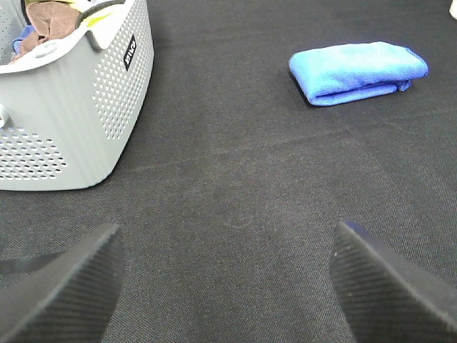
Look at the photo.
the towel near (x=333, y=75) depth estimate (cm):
52.3
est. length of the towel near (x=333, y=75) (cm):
18.6
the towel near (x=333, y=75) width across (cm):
9.0
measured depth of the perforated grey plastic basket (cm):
34.6
